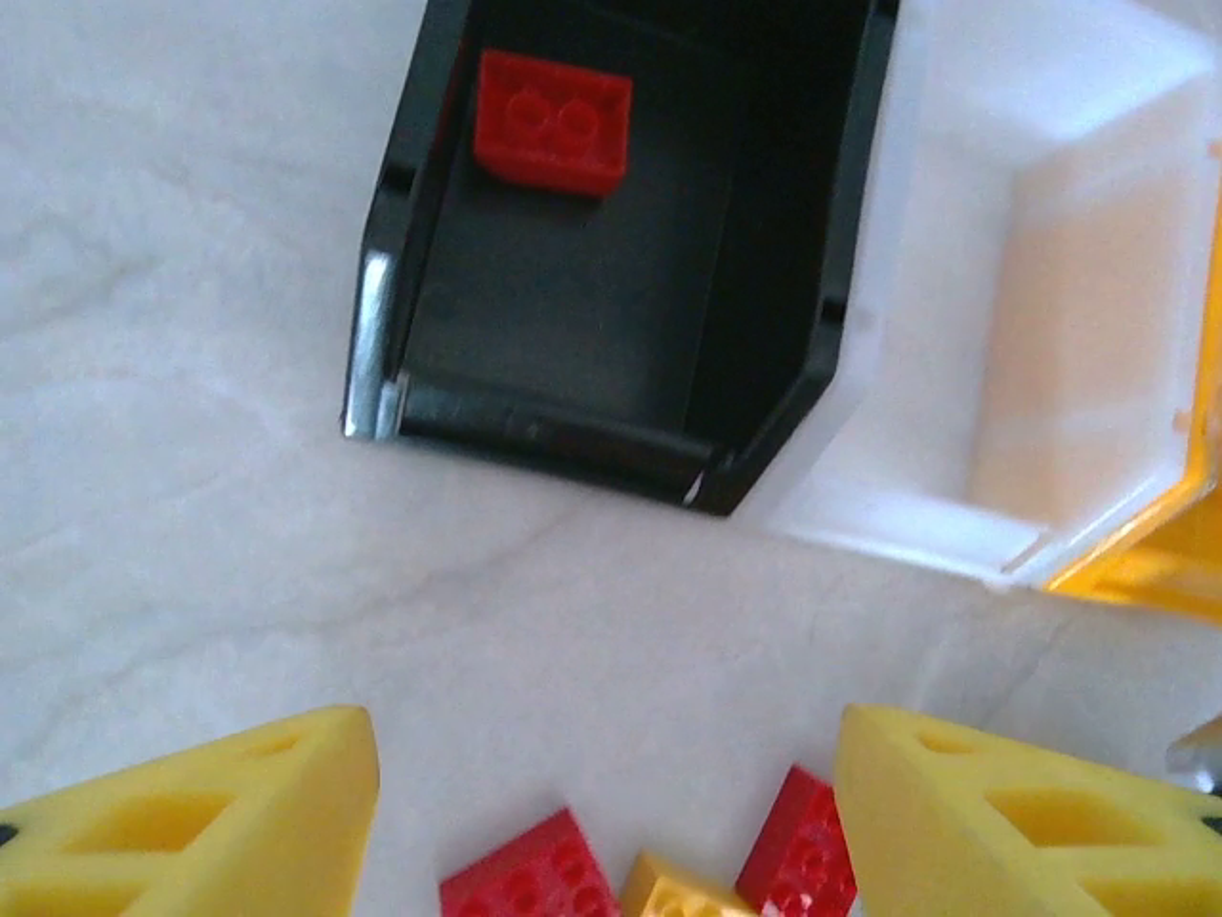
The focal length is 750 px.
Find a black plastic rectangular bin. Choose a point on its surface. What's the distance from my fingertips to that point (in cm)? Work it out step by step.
Where the fingertips would meet: at (606, 744), depth ≈ 9.3 cm
Black plastic rectangular bin: at (554, 436), depth ≈ 21.4 cm
Ahead = object depth - fingertip depth = 21.4 - 9.3 = 12.1 cm
Right of the fingertips ≈ -1.4 cm
Down from the fingertips ≈ -4.2 cm
Distance = sqrt(ahead^2 + right^2 + down^2) = sqrt(12.1^2 + (-1.4)^2 + (-4.2)^2) = 12.9 cm
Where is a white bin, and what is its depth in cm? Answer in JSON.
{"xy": [915, 476], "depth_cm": 28.7}
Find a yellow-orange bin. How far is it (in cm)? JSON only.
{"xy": [1158, 564], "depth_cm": 26.1}
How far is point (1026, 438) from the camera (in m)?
0.27
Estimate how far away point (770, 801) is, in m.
0.27
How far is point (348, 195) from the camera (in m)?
0.24
